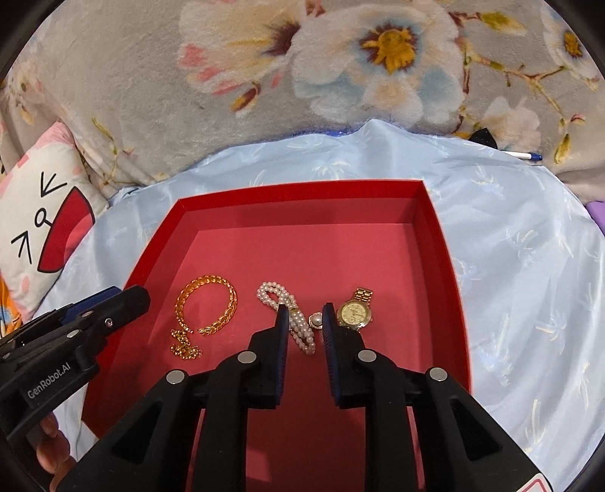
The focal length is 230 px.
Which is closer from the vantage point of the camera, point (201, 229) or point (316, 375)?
point (316, 375)

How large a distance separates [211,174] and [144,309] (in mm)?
243

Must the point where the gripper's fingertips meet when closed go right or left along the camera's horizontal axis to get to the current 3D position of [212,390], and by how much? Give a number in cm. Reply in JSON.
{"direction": "left", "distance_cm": 2.9}

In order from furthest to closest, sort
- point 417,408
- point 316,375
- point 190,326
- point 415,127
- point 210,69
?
point 415,127
point 210,69
point 190,326
point 316,375
point 417,408

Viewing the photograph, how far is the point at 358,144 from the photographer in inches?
10.30

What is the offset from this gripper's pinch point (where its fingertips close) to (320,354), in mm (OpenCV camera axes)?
(10, 31, 19)

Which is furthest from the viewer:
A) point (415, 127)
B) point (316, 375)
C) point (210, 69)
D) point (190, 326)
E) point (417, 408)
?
point (415, 127)

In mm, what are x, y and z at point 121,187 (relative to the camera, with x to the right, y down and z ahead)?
(-420, -154, 399)

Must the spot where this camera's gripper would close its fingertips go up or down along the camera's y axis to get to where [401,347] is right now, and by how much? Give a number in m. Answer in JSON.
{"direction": "down", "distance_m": 0.026}

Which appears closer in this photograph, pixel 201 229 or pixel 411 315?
pixel 411 315

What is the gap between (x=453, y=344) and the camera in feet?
0.33

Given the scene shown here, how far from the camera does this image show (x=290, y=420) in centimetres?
12.2

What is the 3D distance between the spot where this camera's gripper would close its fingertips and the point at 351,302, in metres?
0.04

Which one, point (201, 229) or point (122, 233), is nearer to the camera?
point (201, 229)

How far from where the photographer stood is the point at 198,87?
0.777 ft

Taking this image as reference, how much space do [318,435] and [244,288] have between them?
13.0 centimetres

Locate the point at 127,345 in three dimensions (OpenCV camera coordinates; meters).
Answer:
(-0.152, 0.078, 0.147)

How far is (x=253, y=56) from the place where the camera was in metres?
0.20

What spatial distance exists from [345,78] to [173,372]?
317 mm

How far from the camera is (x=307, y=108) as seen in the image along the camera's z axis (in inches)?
10.67

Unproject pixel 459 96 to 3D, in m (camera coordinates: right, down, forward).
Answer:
(0.207, -0.210, 0.205)

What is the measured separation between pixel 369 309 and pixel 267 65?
289mm

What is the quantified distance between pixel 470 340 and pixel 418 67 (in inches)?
11.52

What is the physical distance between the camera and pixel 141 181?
1.275 feet

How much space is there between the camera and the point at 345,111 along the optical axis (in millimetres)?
268

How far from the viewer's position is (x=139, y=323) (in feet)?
0.54

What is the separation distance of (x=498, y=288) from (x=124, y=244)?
0.44 meters
